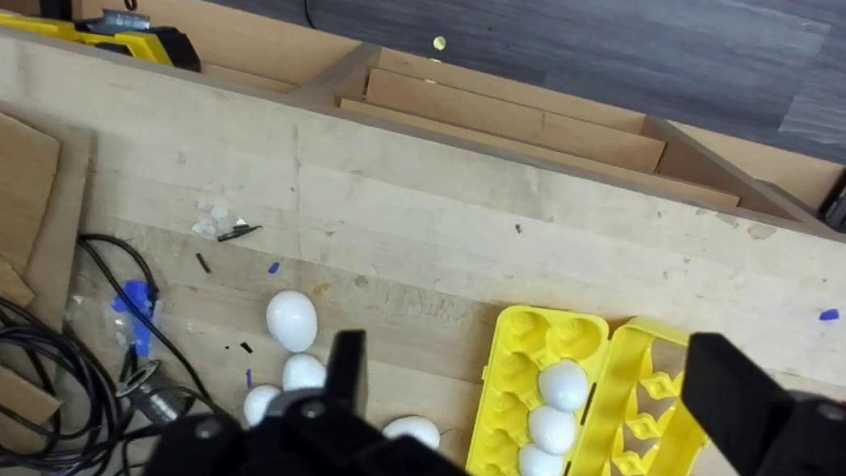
Prompt: How wide do my fingers need to spread to hold the white egg seen at (289,309) in cm? Roughly is fine.
Response: 4

Prompt: What's the range from the camera to the white egg seen at (289,309) in cm? Roughly is fine.
Response: 54

